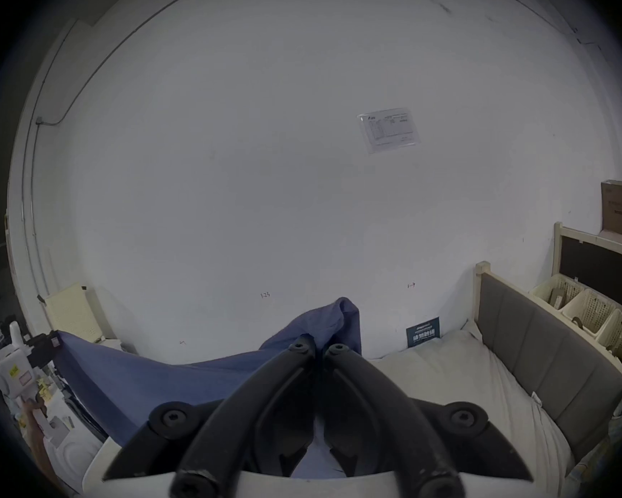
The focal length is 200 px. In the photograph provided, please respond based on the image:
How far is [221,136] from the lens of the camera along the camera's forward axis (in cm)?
72.4

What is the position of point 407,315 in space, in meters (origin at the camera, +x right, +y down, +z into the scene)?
(0.443, 0.312, 0.848)

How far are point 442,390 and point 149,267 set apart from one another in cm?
147.7

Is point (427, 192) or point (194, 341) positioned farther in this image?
point (194, 341)

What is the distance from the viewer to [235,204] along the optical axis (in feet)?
2.582

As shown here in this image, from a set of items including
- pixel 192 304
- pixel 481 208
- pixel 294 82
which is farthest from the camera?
pixel 192 304

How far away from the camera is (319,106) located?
672 millimetres

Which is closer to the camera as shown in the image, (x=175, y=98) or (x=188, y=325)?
(x=175, y=98)

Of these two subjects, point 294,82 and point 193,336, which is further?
point 193,336

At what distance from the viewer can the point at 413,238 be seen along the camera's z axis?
76.8cm

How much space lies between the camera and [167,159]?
75.9 cm

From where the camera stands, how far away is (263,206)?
0.782 meters

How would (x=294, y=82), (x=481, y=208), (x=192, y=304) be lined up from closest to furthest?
(x=294, y=82) < (x=481, y=208) < (x=192, y=304)

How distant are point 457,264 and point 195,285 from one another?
4.060 ft

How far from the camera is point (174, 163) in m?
0.762

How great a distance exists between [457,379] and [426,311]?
0.361 meters

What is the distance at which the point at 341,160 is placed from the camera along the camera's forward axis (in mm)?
720

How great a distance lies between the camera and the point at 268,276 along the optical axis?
2.779 ft

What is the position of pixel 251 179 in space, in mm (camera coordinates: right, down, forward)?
(-237, -275, 759)

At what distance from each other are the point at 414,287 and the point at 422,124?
2.300 feet

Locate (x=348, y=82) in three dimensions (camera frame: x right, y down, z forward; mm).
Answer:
(146, -671, 634)

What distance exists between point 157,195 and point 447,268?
1.413 metres

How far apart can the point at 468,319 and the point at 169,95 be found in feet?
6.214
